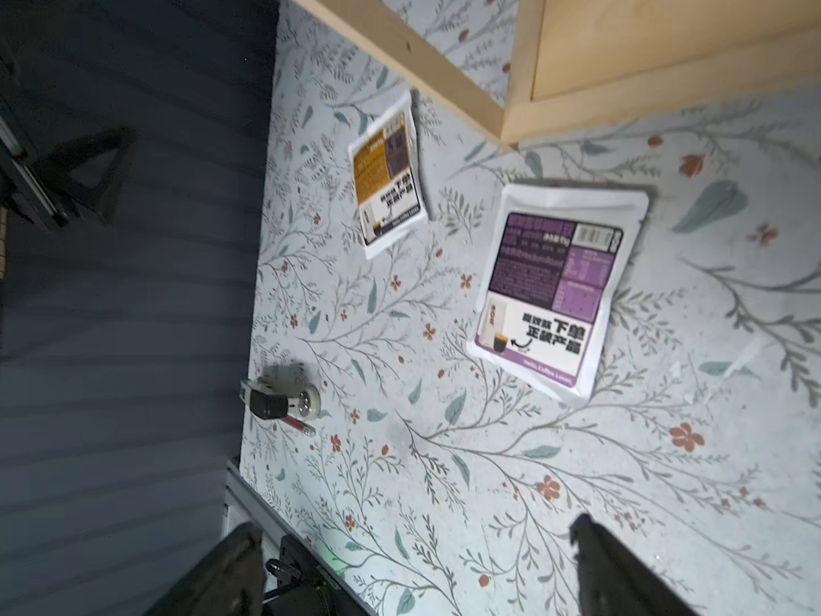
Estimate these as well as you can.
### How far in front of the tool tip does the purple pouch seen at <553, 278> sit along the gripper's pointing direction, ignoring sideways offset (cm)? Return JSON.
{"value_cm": 17.0}

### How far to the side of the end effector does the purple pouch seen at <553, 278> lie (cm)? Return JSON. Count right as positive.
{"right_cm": 8.3}

